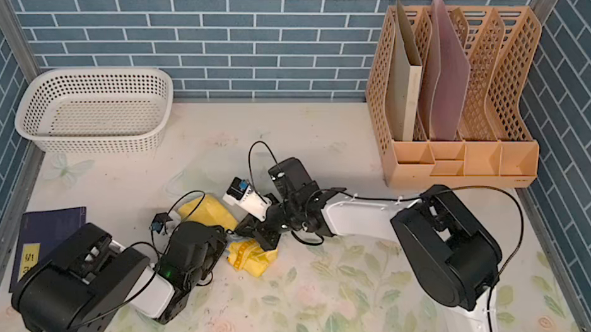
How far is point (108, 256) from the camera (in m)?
0.567
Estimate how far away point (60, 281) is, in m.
0.504
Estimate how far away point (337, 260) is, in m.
0.946
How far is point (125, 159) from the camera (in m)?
1.111
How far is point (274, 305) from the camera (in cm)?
89.0
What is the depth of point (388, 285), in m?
0.918
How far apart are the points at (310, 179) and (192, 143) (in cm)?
40.1
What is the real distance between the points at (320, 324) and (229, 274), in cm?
19.7
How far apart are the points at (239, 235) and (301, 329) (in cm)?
22.0
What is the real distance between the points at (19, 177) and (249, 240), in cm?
60.7
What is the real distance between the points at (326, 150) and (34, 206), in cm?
68.0
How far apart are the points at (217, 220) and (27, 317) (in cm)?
50.6
